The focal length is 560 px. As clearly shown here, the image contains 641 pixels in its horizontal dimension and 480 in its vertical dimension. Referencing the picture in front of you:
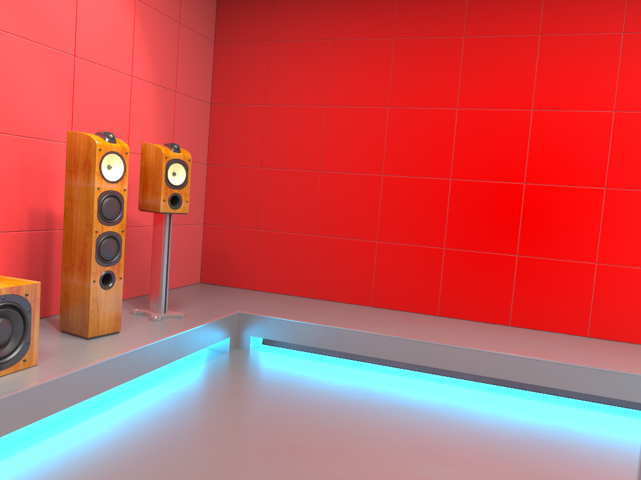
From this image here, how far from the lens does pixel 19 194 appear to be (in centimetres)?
292

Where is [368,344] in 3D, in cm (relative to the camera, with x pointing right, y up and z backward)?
(29, -64, -341)

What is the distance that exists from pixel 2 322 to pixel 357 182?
8.69 ft

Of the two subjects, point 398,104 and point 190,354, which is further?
point 398,104

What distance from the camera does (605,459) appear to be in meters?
2.44

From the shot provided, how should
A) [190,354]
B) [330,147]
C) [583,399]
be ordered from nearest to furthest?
[583,399] < [190,354] < [330,147]

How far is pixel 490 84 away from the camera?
12.6 ft

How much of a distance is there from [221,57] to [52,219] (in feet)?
6.85

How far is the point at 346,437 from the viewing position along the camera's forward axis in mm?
2467

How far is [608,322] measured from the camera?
368 centimetres

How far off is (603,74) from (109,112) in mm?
3183

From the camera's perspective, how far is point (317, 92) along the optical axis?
4.28 metres

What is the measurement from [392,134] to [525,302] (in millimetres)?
1531

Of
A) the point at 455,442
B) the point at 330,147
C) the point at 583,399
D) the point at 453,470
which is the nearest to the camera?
the point at 453,470

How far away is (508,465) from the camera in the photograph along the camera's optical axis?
2307 mm

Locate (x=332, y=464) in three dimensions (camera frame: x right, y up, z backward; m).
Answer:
(0.05, -0.89, -2.20)

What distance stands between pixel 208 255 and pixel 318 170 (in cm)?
120

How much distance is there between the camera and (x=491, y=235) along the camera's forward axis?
3.90 metres

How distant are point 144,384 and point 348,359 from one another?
1.33 metres

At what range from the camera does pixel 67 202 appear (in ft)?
9.28

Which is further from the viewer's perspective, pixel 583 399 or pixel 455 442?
pixel 583 399

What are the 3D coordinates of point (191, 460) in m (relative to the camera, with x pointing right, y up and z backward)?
(-0.50, -0.86, -2.15)
